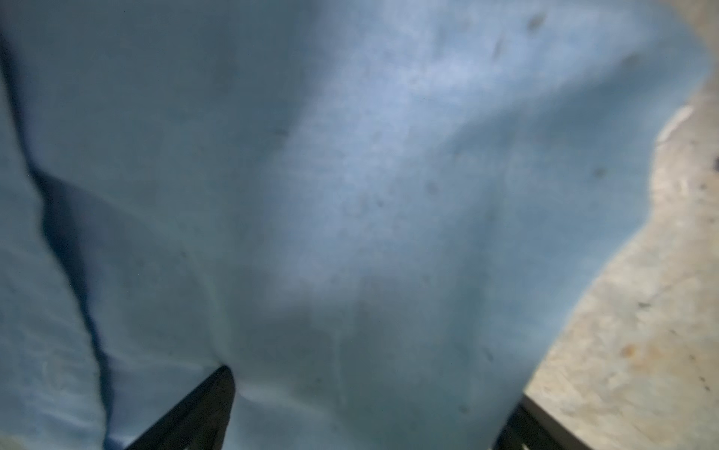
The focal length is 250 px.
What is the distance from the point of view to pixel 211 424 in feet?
0.26

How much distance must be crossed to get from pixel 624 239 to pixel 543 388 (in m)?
0.06

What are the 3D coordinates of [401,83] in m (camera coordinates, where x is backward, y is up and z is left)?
(-0.056, 0.030, -0.010)

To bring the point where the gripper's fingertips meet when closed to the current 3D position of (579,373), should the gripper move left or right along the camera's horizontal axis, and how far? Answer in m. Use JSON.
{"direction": "right", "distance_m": 0.082}

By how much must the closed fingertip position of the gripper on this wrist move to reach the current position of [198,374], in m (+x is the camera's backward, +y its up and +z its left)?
(0.003, 0.002, 0.056)

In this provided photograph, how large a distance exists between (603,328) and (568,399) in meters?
0.03

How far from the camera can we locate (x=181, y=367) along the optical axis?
0.09 metres

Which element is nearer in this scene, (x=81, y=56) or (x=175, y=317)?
(x=81, y=56)

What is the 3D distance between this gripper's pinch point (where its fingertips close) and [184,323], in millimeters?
61

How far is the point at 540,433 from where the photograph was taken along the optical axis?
64 millimetres

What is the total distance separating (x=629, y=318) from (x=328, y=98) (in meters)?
0.11

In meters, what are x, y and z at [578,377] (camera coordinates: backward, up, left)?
(-0.091, -0.050, -0.081)

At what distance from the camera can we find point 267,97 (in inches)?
2.36

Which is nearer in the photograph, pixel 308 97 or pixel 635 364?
pixel 308 97

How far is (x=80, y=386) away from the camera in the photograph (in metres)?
0.09

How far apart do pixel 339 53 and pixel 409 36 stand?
0.01 metres

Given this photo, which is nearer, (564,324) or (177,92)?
(177,92)

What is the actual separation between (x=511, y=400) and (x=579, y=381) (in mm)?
38

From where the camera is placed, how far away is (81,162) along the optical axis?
0.07 meters

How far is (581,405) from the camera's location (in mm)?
95

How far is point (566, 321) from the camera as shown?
0.08m

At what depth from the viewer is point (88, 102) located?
0.203ft

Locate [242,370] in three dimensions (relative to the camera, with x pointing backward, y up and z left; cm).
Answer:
(-8.8, -4.5, 3.9)
